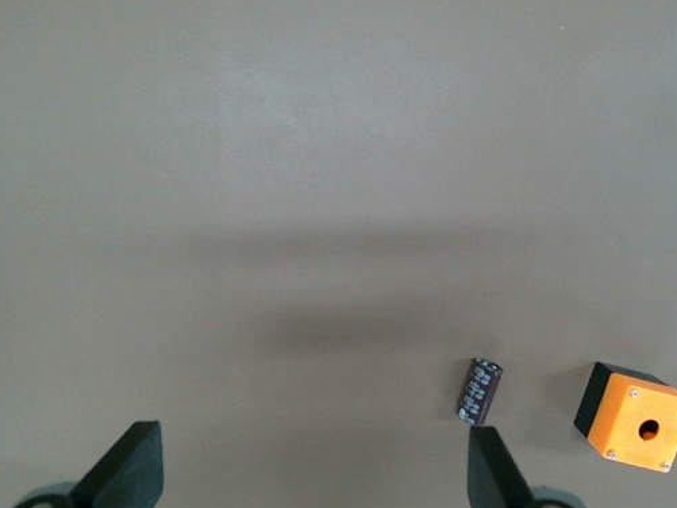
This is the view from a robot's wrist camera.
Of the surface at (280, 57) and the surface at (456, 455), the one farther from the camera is the surface at (456, 455).
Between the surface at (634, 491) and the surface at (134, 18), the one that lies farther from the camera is the surface at (634, 491).
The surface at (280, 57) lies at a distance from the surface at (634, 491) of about 608 millimeters.
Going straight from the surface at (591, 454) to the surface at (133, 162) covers 575 millimeters.
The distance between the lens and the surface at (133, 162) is 503 millimeters.
